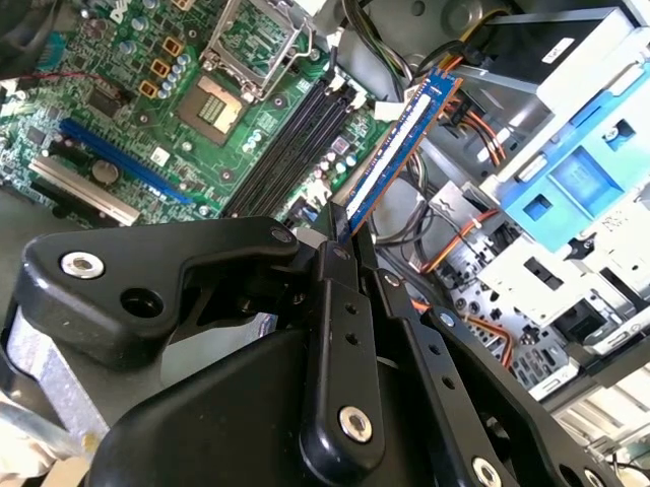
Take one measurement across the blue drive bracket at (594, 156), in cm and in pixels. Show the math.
Real size ≈ 4.3 cm
Endpoints: (565, 125), (627, 190)
Size in the image = √((627 - 565)² + (190 - 125)²) = 90 px
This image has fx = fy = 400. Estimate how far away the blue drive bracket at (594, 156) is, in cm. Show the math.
Depth = focal length × real size / size in the image = 400 × 4.3 / 90 = 19.1 cm
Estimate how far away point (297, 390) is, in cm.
7.3
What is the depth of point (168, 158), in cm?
32.9
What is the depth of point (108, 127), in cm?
31.6
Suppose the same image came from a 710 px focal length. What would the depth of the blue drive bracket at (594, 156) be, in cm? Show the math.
Depth = focal length × real size / size in the image = 710 × 4.3 / 90 = 33.9 cm
